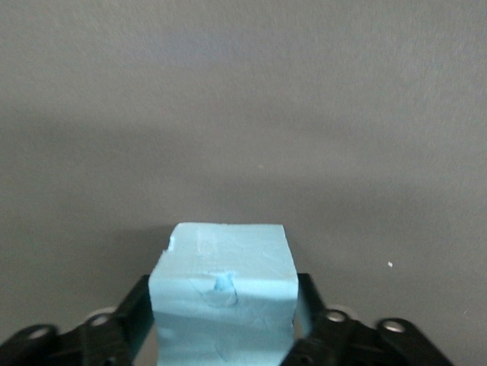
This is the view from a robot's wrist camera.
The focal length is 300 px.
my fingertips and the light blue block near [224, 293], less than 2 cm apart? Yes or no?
no
